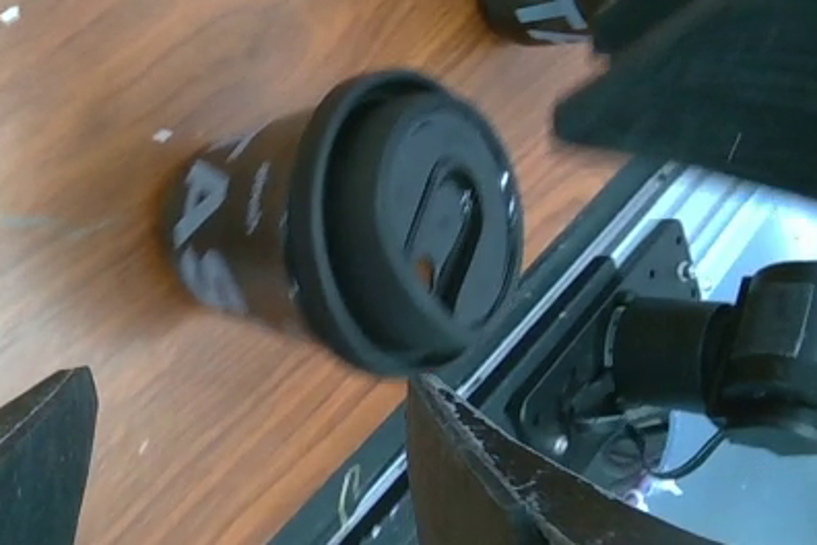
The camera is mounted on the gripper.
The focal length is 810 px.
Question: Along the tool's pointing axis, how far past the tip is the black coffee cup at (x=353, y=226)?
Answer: 59 mm

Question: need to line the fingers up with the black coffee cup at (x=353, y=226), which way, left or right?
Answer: Right

